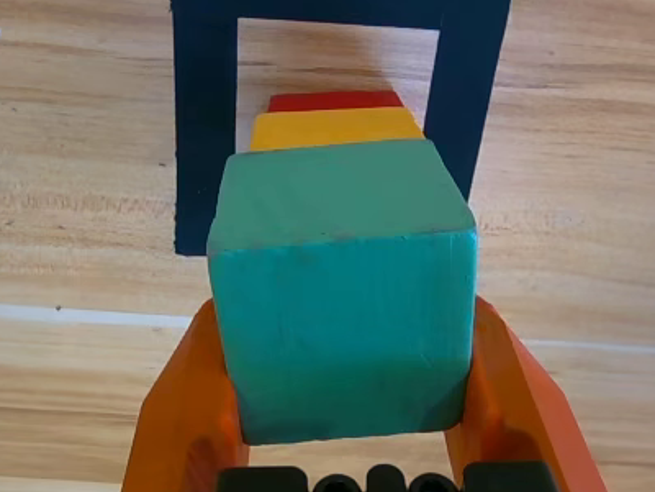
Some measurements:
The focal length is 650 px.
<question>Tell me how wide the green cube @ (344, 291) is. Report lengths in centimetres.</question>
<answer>I'd say 4.0 cm.</answer>
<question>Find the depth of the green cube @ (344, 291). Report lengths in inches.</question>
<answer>The green cube @ (344, 291) sits about 3.9 in away.</answer>
